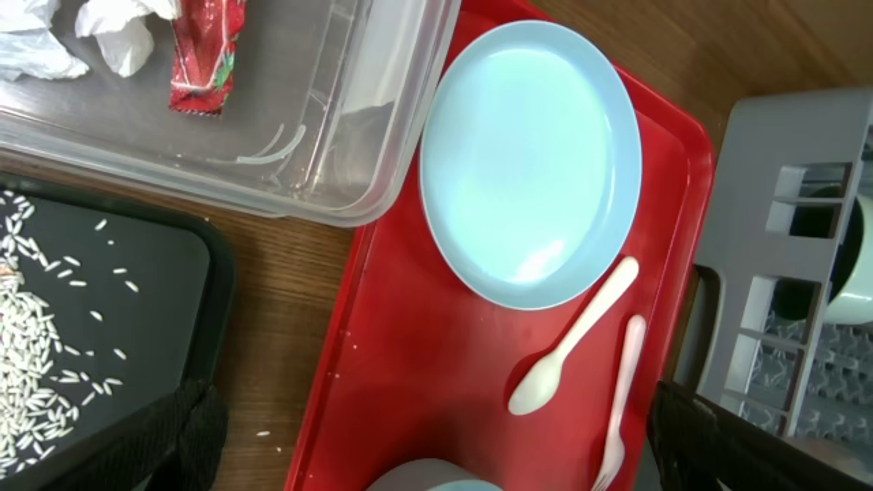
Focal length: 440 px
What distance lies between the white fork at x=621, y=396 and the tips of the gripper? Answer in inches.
13.0 in
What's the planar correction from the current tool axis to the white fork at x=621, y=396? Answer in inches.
right 6.1 in and down 8.0 in
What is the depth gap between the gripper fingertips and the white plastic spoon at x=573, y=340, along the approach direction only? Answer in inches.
7.9 in
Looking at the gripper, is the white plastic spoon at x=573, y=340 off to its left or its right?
right
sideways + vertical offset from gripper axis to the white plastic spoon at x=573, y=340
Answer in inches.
right 4.1 in and down 5.5 in
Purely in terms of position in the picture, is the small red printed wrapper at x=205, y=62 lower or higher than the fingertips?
higher
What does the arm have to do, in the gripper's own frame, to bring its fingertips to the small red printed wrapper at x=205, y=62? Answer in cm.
left 10.3 cm, up 6.0 cm and forward 14.2 cm
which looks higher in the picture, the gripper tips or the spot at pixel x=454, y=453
the gripper tips
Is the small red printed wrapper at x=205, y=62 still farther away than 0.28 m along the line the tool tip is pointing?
nope
